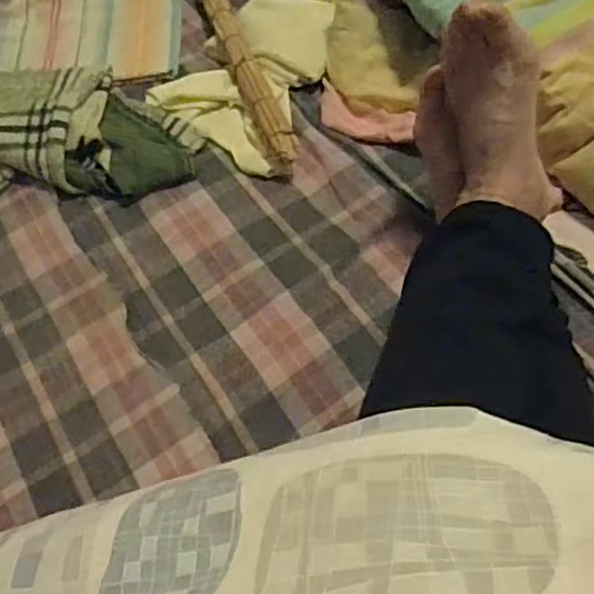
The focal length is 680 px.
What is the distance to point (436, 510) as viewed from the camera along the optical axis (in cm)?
37.8

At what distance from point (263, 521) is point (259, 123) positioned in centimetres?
51.0

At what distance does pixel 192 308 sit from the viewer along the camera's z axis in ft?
2.212

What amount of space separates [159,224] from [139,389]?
20.2cm

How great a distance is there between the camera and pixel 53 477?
0.585 metres

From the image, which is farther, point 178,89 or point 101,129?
point 178,89

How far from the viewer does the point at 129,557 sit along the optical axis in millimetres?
422

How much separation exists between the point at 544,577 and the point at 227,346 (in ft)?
1.201

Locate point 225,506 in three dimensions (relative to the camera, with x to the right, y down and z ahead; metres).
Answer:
(-0.046, 0.133, 0.426)

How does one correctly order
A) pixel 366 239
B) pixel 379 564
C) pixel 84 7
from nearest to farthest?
pixel 379 564
pixel 366 239
pixel 84 7

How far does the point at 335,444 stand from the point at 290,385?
18.6cm

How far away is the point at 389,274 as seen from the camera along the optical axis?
69.0cm

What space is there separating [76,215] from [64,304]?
0.116 m

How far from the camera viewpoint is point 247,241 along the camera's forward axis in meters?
0.719

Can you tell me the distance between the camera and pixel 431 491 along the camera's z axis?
38.9cm

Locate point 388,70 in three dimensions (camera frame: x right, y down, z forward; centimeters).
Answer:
(10.8, -26.8, 81.2)

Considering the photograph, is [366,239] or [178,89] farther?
[178,89]

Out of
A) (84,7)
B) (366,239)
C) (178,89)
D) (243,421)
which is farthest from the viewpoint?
(84,7)

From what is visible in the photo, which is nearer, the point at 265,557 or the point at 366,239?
the point at 265,557

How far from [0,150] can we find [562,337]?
24.84 inches

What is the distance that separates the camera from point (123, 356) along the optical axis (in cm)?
64.9

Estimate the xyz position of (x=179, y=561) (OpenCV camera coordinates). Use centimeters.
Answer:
(-7.2, 16.2, 40.9)

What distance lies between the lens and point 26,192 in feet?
2.540
